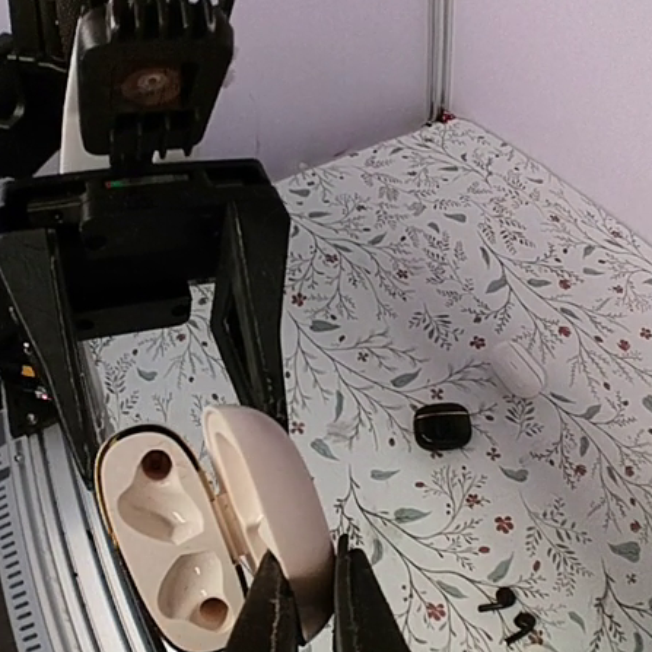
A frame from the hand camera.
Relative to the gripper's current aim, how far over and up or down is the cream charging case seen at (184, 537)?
left: 2.6 cm, then up: 0.7 cm
